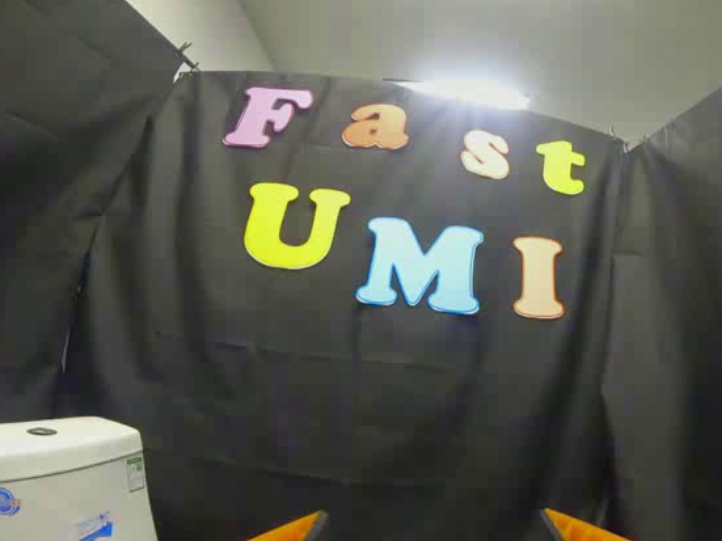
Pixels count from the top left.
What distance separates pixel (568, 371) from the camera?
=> About 110.1 cm.
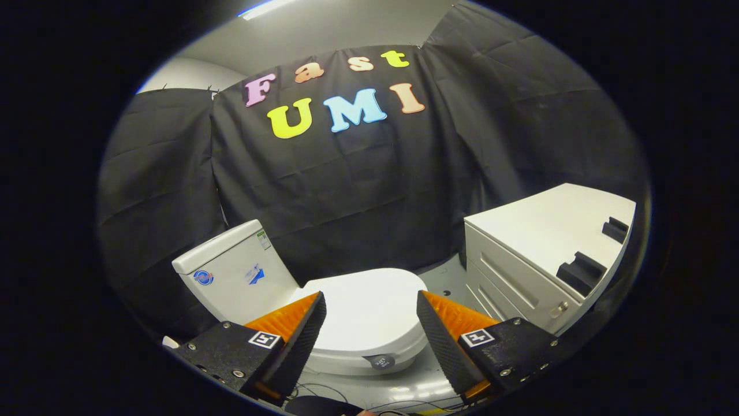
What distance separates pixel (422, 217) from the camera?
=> About 113.7 cm.
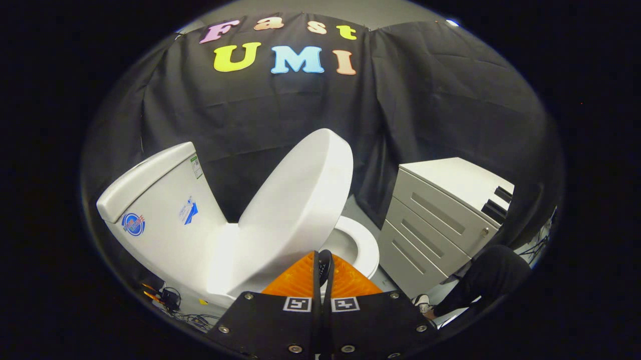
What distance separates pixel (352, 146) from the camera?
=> About 119.7 cm.
